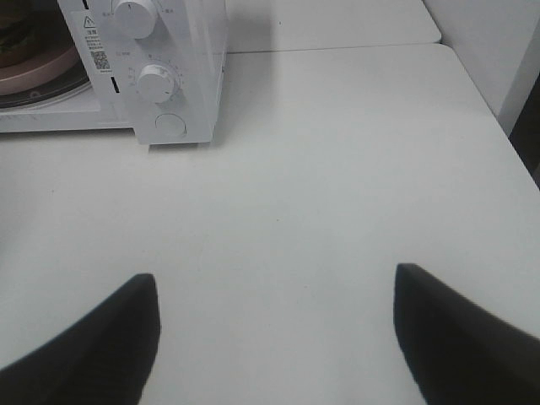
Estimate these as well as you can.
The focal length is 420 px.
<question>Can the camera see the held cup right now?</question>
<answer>No</answer>
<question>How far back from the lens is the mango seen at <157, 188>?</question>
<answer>I'd need a view that shows the mango, and this one doesn't.</answer>
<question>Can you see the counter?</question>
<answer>Yes</answer>
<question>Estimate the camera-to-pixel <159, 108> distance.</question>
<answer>Roughly 19.1in.</answer>
